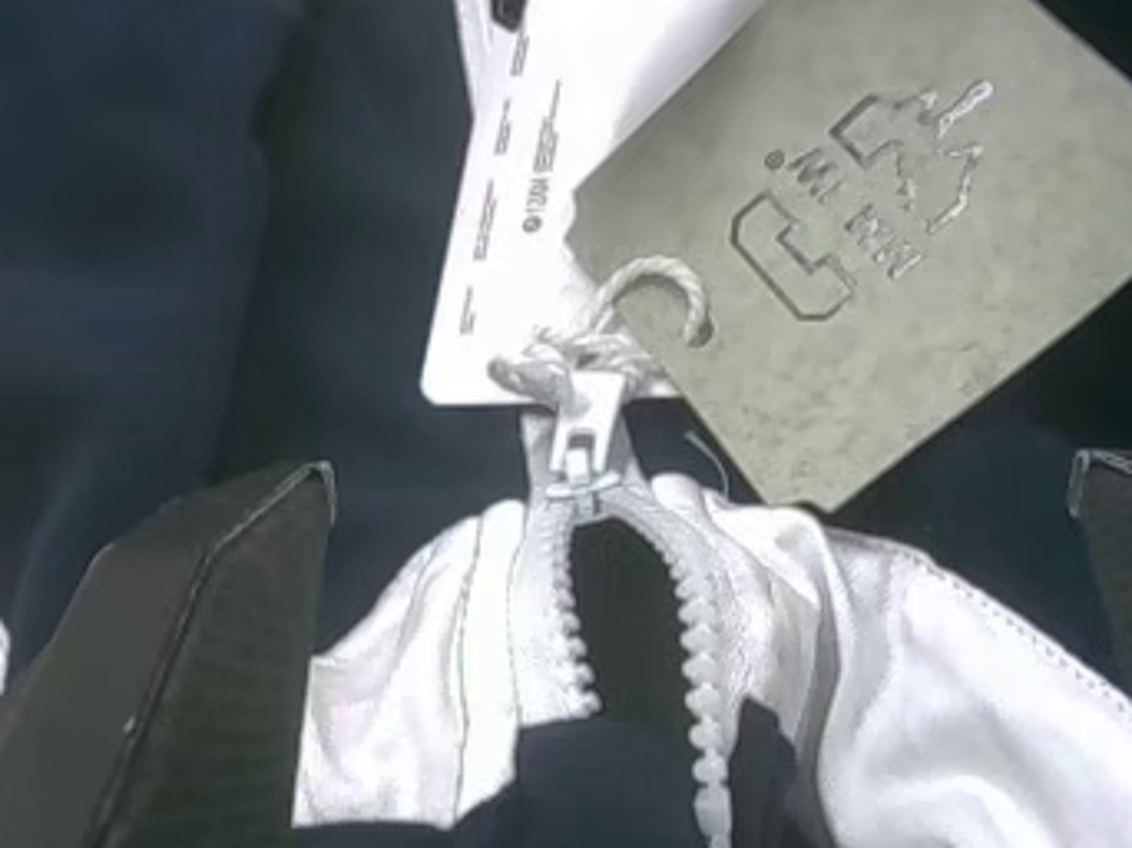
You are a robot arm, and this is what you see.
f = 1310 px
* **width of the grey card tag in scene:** 7.1 centimeters
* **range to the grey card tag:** 18.0 centimeters
